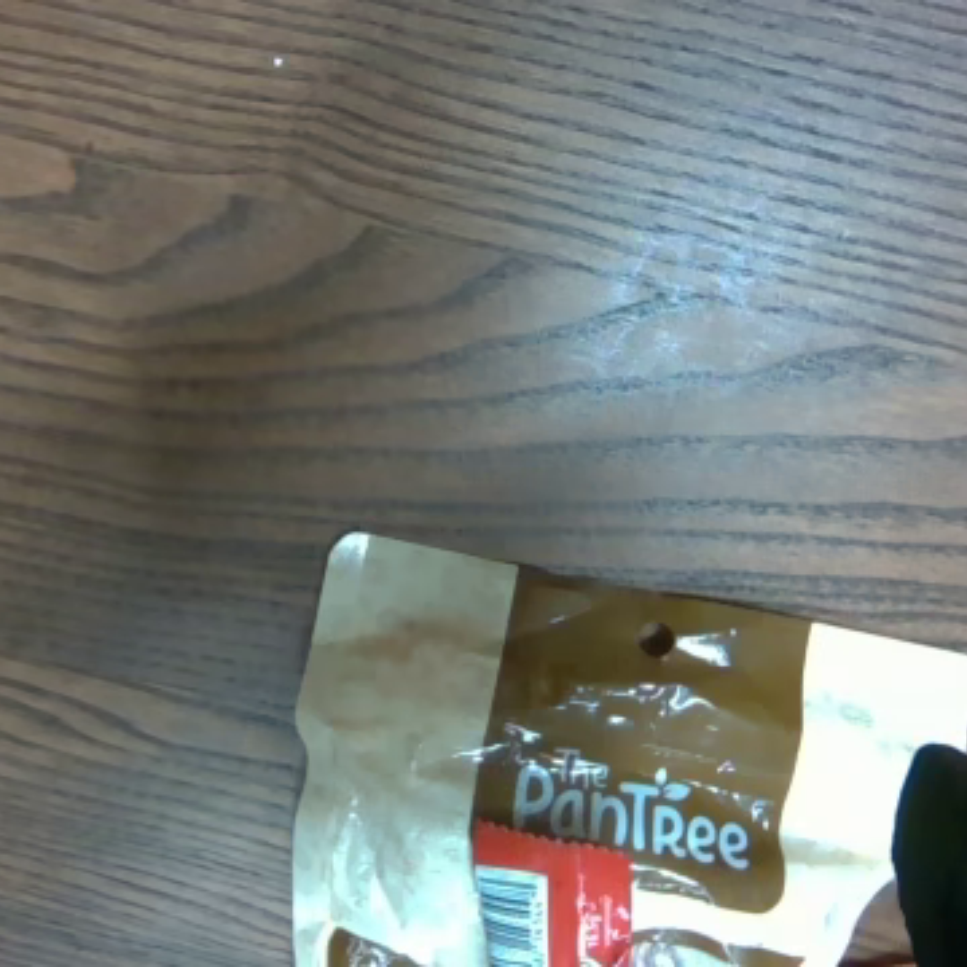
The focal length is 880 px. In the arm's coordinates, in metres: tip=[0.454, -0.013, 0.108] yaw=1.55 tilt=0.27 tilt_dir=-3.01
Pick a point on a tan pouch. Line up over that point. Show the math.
Tan pouch: pixel (678, 729)
Where the gripper would land: (439, 543)
Offset right in the image: about 0.054 m
Offset up in the image: about -0.038 m
Image right, in the arm's axes = (cos(yaw), sin(yaw)) = (cos(1.55), sin(1.55)) = (0.021, 1.000)
Image up, in the arm's axes = (-sin(yaw), cos(yaw)) = (-1.000, 0.021)
Move = offset right * image right + offset up * image up = 0.054 * (0.021, 1.000) + (-0.038) * (-1.000, 0.021) = (0.039, 0.053) m
New position = tip + move = (0.454, -0.013) + (0.039, 0.053) = (0.493, 0.040) m
Distance to move = sqrt(0.039^2 + 0.053^2) = 0.066 m
Already lined up (within 0.02 m)? 0.066 >= 0.02, so no
